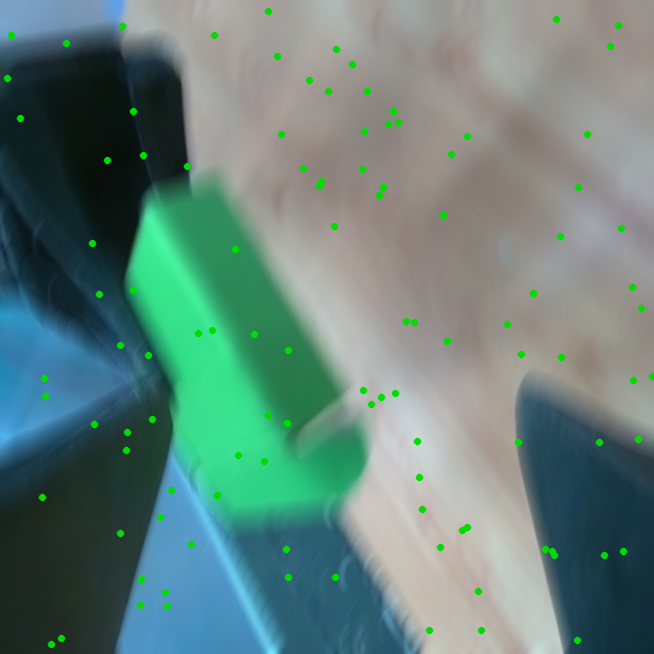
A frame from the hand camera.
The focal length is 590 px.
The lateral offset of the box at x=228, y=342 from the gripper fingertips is 3 centimetres left.
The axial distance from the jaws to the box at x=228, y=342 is 2 centimetres.
